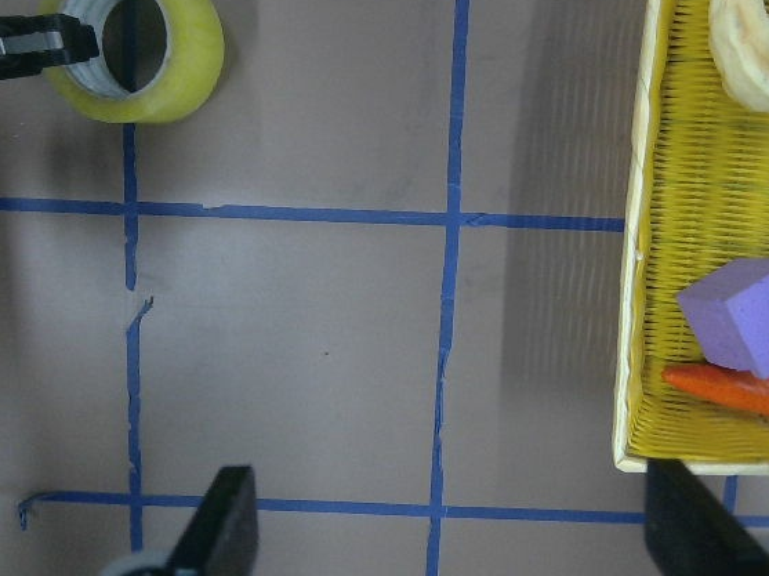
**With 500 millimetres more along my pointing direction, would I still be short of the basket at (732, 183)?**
no

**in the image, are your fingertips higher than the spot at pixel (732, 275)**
no

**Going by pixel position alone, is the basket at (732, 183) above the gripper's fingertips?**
yes

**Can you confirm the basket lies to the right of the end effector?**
yes

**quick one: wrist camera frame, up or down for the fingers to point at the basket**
up

